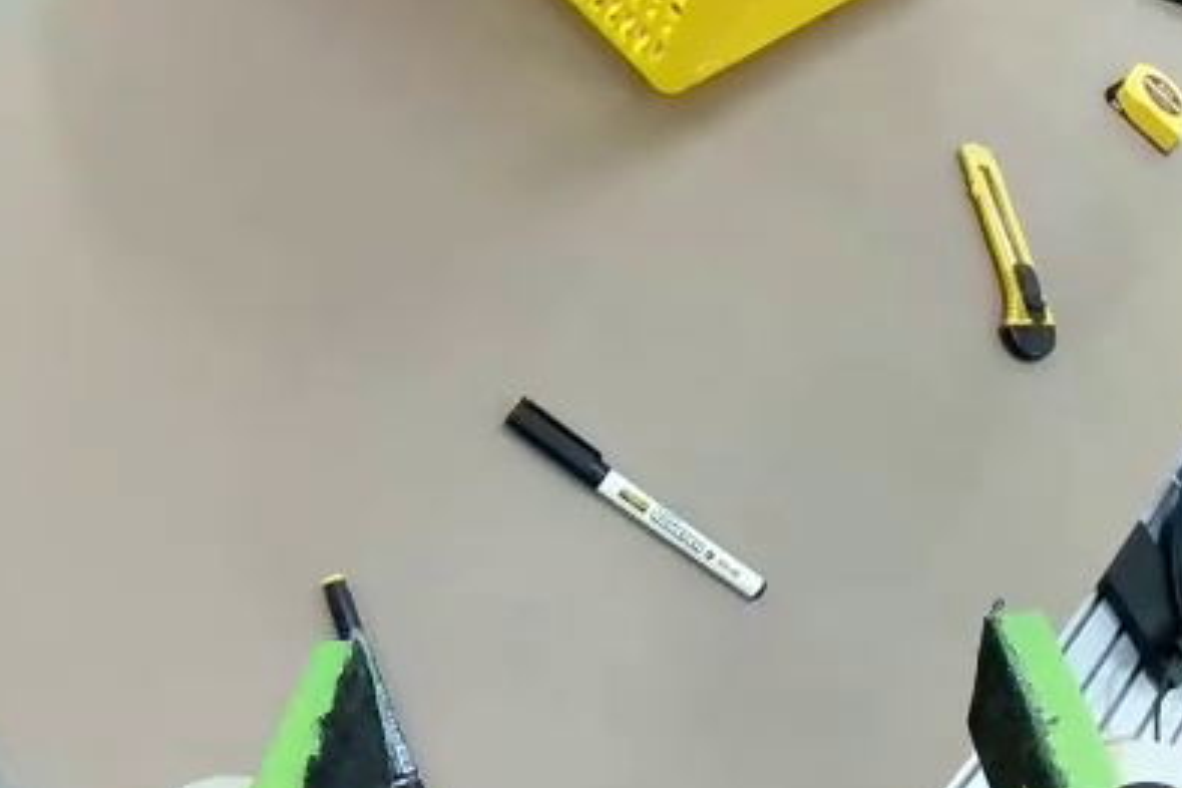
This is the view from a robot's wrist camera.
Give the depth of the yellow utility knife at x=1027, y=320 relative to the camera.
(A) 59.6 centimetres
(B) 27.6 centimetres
A
